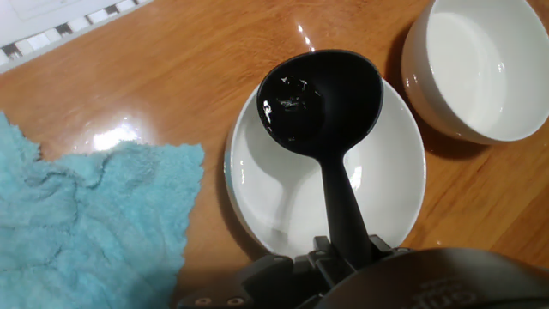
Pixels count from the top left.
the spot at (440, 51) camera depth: 18 inches
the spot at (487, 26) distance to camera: 19 inches
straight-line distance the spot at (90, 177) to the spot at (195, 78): 5 inches
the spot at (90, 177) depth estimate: 13 inches
